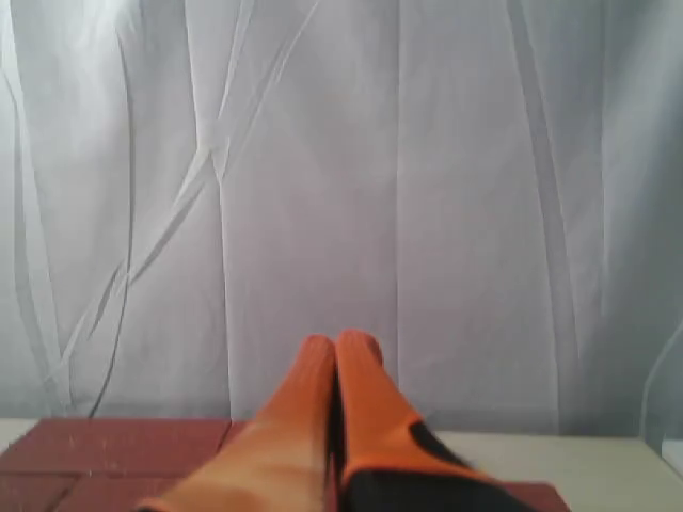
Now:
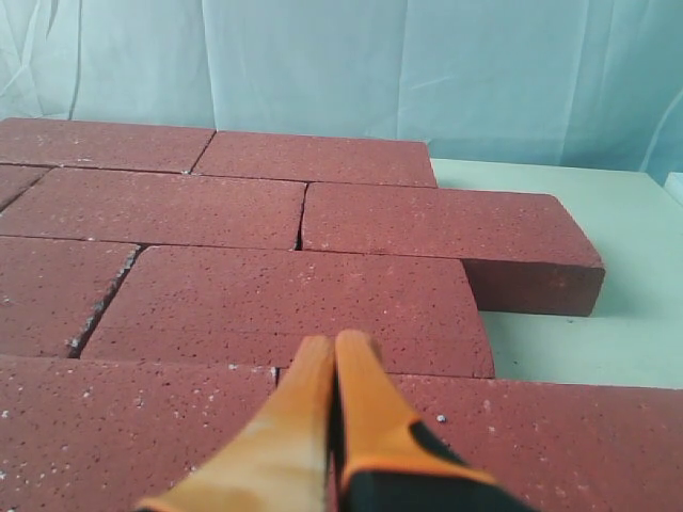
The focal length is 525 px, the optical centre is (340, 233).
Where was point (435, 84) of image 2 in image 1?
[430, 362]
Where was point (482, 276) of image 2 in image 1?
out of view
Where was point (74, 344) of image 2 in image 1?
out of view
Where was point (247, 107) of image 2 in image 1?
[260, 388]
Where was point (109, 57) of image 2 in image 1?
[140, 351]
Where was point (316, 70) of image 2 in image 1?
hidden
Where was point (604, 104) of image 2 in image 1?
[586, 376]
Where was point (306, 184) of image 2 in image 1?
hidden
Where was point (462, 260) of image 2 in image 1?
out of view
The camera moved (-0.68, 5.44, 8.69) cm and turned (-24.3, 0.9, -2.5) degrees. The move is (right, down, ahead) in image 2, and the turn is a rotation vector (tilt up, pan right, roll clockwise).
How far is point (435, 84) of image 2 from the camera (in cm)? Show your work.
Same point in image 1: (430, 362)
Lens distortion: small
Corrected for the turn = (430, 362) rotated by (24.3, -0.9, 2.5) degrees = (419, 139)
Parallax in y = 139 − 84 = 55 px
Pixels from centre = 139 − 233 = -94 px
Depth = (focal length × move down − pixels from centre × move ahead) / parallax = (525 × 5.44 − (-94) × 8.69) / 55 = (2856 − (-816.86)) / 55 = 3672.86 / 55 = 66.8 cm
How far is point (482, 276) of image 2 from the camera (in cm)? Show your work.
Same point in image 1: out of view, so can't triangulate
Estimated depth ≈ 41.3 cm
